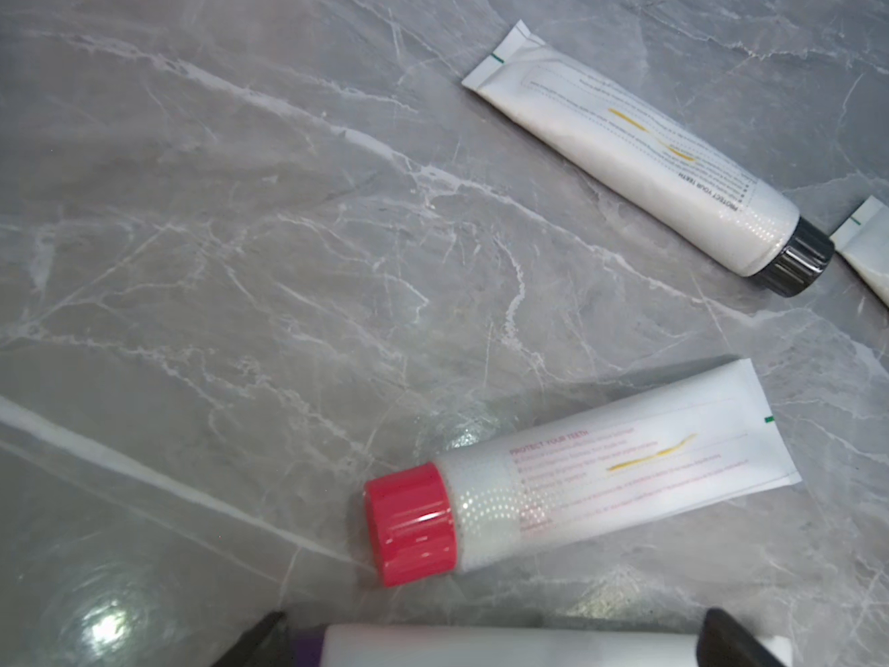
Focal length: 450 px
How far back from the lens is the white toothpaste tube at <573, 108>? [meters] Estimated at 0.186 m.
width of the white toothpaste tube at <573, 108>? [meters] Somewhere near 0.036 m.
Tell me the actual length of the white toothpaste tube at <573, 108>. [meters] It's about 0.164 m long.
